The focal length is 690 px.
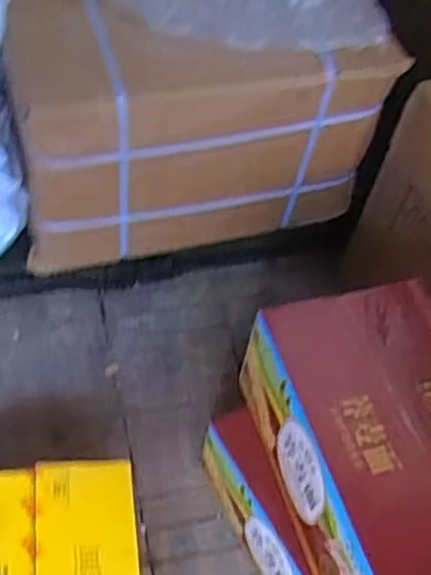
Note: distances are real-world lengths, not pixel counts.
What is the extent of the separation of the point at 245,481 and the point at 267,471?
0.109 ft

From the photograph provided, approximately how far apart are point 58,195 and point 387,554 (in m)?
0.63

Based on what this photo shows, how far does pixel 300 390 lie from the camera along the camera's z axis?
2.671 feet

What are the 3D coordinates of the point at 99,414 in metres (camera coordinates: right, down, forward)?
(-0.195, 0.215, 1.139)

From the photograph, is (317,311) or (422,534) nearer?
(422,534)

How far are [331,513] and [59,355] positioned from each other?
0.62m

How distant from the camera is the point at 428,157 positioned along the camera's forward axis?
3.205ft

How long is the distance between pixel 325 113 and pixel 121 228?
1.103 feet

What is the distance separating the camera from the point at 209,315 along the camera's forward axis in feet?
4.12

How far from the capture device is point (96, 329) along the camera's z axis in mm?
1232

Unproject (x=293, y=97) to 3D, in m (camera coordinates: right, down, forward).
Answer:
(0.103, -0.251, 0.931)

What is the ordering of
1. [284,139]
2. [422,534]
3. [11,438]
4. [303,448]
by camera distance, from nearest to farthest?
[422,534] < [303,448] < [284,139] < [11,438]

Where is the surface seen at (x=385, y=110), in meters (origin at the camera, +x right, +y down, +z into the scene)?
(0.252, -0.262, 1.054)

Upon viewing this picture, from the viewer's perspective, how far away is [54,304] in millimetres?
1236

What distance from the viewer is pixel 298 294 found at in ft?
4.38

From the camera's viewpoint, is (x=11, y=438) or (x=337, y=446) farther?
(x=11, y=438)

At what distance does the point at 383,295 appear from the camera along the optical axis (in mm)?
909

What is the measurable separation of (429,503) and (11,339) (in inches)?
30.70

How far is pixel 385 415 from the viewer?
0.81 metres

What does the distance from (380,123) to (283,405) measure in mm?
477

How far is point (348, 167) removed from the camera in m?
1.09

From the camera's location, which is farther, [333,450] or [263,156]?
[263,156]

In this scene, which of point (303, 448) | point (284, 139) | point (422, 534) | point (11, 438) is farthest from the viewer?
point (11, 438)
